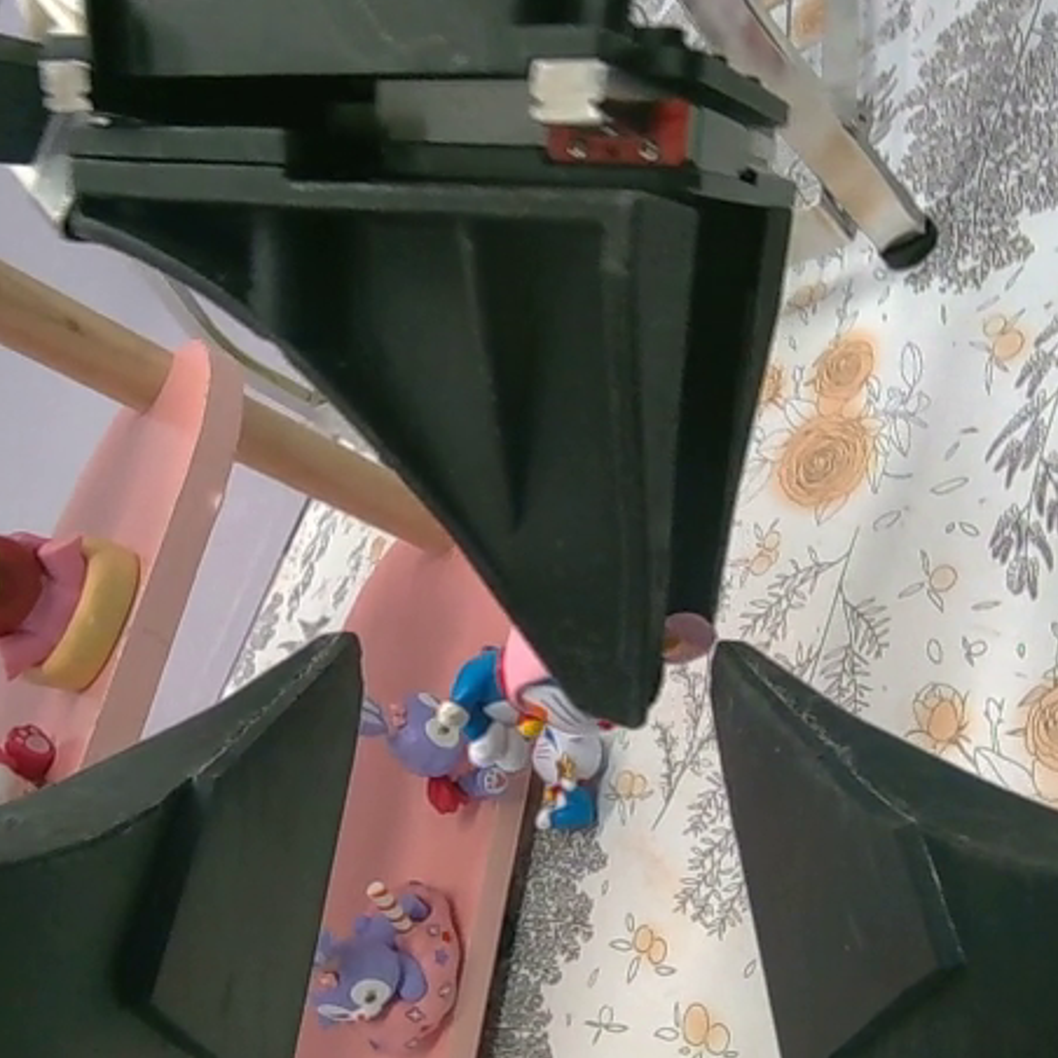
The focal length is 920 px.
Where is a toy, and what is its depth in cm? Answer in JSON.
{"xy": [43, 602], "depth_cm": 28.5}
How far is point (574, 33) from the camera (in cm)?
10.2
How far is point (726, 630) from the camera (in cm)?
36.7
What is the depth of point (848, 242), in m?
0.373
